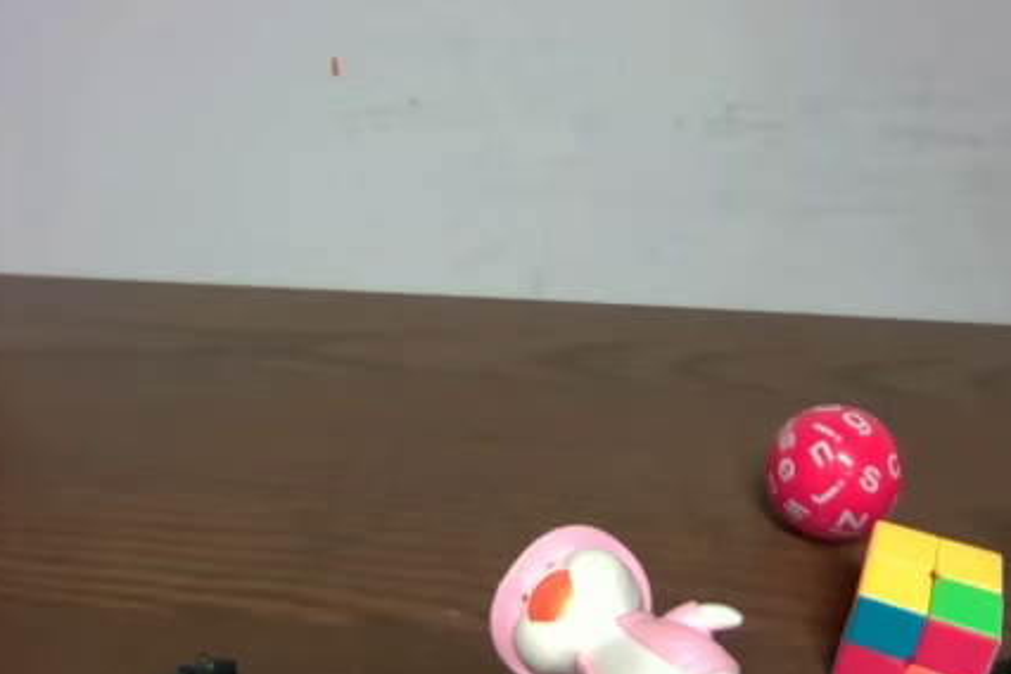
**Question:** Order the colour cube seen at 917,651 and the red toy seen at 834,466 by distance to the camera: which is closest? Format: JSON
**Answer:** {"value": "colour cube"}

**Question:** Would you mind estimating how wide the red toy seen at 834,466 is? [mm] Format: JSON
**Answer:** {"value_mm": 59}

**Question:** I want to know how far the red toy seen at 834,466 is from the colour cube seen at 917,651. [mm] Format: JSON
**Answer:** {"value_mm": 93}

